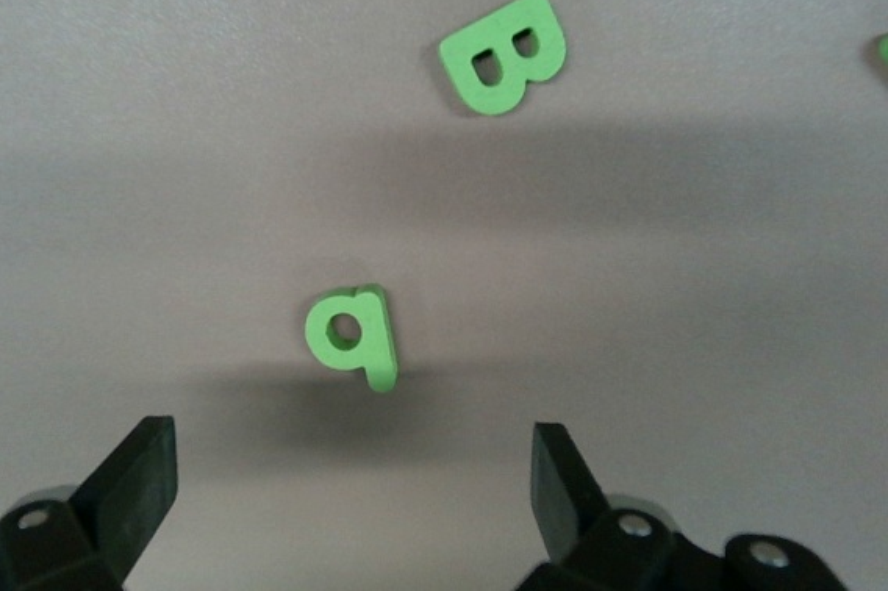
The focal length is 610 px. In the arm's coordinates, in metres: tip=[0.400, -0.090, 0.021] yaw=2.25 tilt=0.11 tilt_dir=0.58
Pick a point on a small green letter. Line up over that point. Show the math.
Small green letter: pixel (352, 336)
Going straight down, the gripper lands at: (360, 401)
Offset right in the image ~ -0.002 m
Offset up in the image ~ 0.021 m
Image right, in the arm's axes = (cos(yaw), sin(yaw)) = (cos(2.25), sin(2.25)) = (-0.628, 0.778)
Image up, in the arm's axes = (-sin(yaw), cos(yaw)) = (-0.778, -0.628)
Move = offset right * image right + offset up * image up = -0.002 * (-0.628, 0.778) + 0.021 * (-0.778, -0.628) = (-0.015, -0.015) m
New position = tip + move = (0.400, -0.090) + (-0.015, -0.015) = (0.385, -0.105) m
Distance to move = sqrt((-0.015)**2 + (-0.015)**2) = 0.021 m
Lined up already (within 0.02 m)? 0.021 >= 0.02, so no
